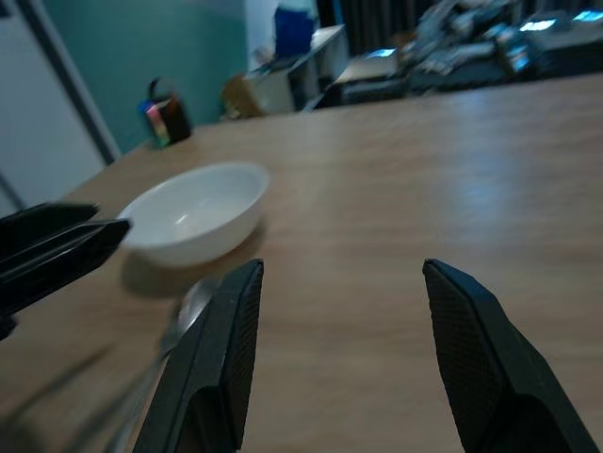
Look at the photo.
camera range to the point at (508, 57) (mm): 1375
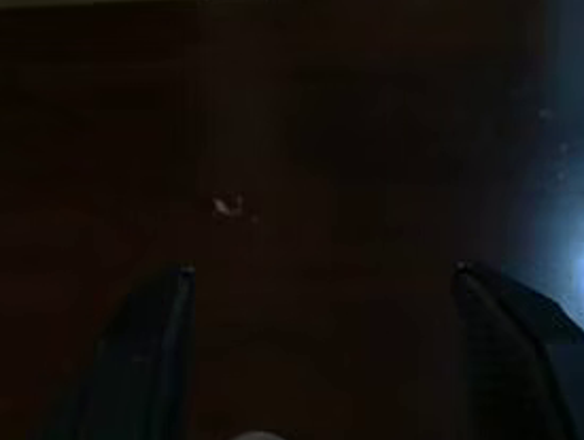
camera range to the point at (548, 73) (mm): 453
